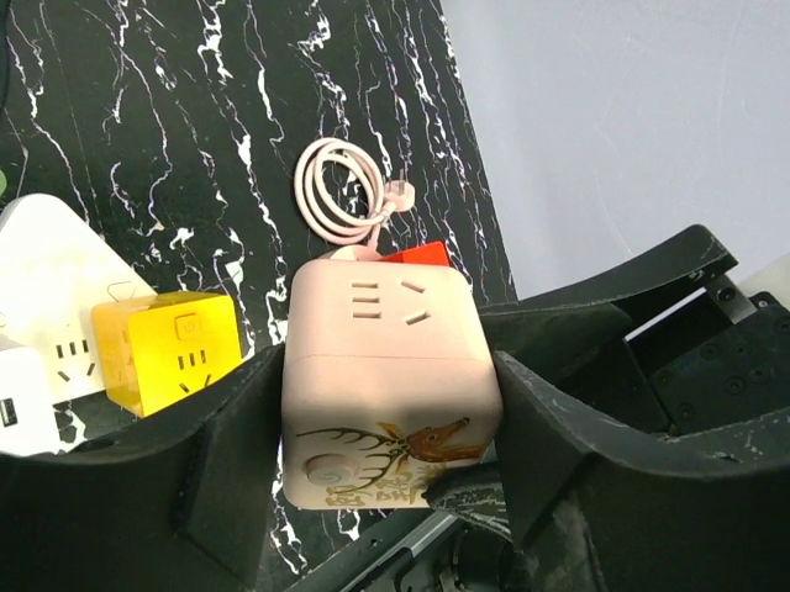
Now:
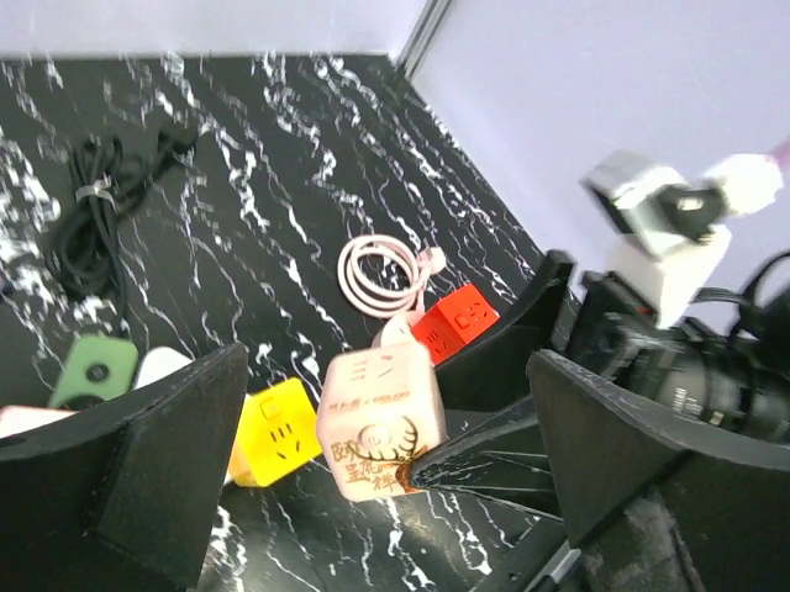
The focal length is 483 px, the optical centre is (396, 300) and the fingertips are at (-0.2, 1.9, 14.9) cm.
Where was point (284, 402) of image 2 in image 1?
[207, 323]
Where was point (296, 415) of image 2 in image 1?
[217, 340]
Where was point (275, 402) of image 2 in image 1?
[197, 321]
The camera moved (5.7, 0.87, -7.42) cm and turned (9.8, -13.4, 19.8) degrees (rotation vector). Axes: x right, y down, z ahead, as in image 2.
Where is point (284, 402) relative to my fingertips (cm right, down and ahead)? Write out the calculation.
In image 1: (207, 323)
Lens distortion: small
Without the rotation = (207, 323) rotated by (-9.8, 13.4, -19.8) degrees = (355, 445)
Parallax in x = 355 - 284 = 71 px
Pixels from centre = 355 - 396 = -41 px
Depth = (focal length * move right - pixels from centre * move ahead) / parallax = (483 * 5.7 - (-41) * (-7.42)) / 71 = (2753.1 - 304.22) / 71 = 2448.88 / 71 = 34.5 cm
Right of the camera = (x - centre x) * depth / focal length = (284 - 396) * 34.5 / 483 = -8.0 cm
Down from the camera = (y - centre y) * depth / focal length = (402 - 300) * 34.5 / 483 = 7.3 cm
Offset = (right, down, depth) - fingertips = (-8.0, 7.3, 34.5) - (-0.2, 1.9, 14.9) = (-7.8, 5.4, 19.6) cm
Is that point where the fingertips would close? no
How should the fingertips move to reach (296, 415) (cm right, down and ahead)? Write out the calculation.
In image 1: (217, 340)
Lens distortion: small
Without the rotation = (217, 340) rotated by (-9.8, 13.4, -19.8) degrees = (369, 459)
Parallax in x = 369 - 296 = 73 px
Pixels from centre = 369 - 396 = -27 px
Depth = (focal length * move right - pixels from centre * move ahead) / parallax = (483 * 5.7 - (-27) * (-7.42)) / 73 = (2753.1 - 200.34) / 73 = 2552.76 / 73 = 35.0 cm
Right of the camera = (x - centre x) * depth / focal length = (296 - 396) * 35.0 / 483 = -7.2 cm
Down from the camera = (y - centre y) * depth / focal length = (415 - 300) * 35.0 / 483 = 8.3 cm
Offset = (right, down, depth) - fingertips = (-7.2, 8.3, 35.0) - (-0.2, 1.9, 14.9) = (-7.0, 6.4, 20.1) cm
Is that point where the fingertips would close? no
